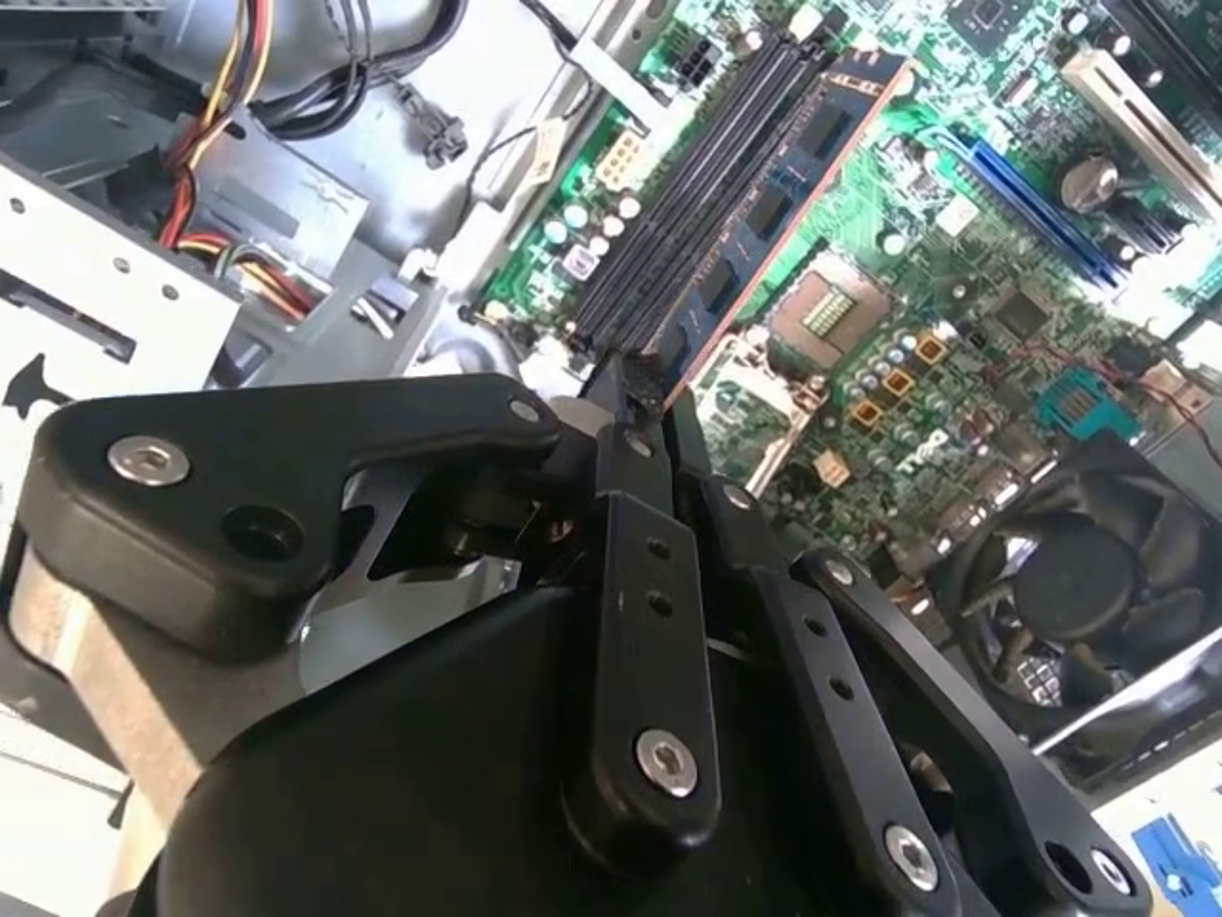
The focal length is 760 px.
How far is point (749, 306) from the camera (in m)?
0.311
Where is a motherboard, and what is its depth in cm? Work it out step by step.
Pixel: (909, 237)
Edge pixels: (661, 42), (1195, 410)
Size in the image = sqrt((1195 - 661)^2 + (410 - 42)^2) = 649 px
Physical size: about 24.8 cm
Depth = focal length * physical size / size in the image = 760 * 24.8 / 649 = 29.0 cm
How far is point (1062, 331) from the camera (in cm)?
31.7
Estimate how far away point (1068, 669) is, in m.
0.249
